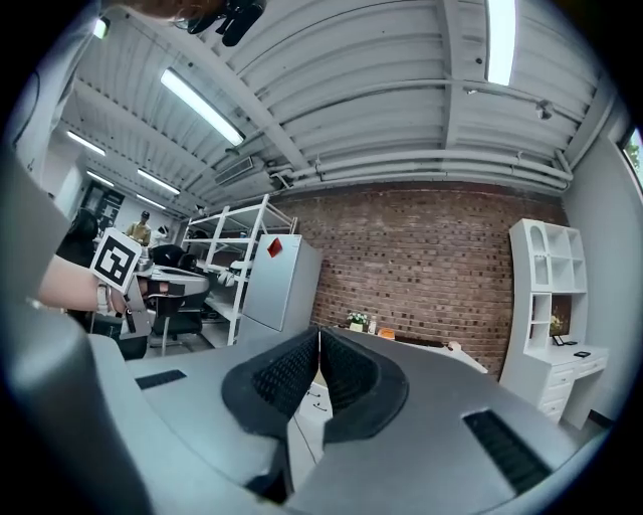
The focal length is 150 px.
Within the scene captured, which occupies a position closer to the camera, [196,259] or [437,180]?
[437,180]

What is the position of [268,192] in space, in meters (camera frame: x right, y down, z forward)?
(-0.957, -1.114, 2.576)

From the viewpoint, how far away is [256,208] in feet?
5.449

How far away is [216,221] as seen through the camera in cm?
244.6

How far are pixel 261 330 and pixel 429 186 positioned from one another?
237.7 centimetres

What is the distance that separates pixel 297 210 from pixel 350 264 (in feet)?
3.956

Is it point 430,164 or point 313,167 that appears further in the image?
point 313,167

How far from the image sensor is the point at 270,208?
1.759 metres

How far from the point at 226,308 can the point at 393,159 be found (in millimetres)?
2501

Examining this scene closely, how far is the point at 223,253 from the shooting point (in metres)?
2.827

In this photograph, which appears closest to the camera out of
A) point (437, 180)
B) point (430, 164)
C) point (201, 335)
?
point (430, 164)

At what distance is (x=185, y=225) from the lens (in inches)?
198.96

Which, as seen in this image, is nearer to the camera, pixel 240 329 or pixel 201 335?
pixel 240 329

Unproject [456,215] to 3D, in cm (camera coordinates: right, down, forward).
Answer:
(146.3, -41.3, 130.3)

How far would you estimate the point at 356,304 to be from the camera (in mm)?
1544

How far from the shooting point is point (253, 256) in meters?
1.796

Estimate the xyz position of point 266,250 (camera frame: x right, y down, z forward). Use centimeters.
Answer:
(-53.8, -2.9, 144.7)

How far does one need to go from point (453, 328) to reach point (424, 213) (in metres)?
1.211

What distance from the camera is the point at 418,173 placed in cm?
144.1

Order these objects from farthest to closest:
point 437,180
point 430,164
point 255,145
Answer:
point 255,145
point 437,180
point 430,164

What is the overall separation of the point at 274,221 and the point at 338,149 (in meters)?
1.330

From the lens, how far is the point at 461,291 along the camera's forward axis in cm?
112.1

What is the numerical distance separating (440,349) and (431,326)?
250 millimetres
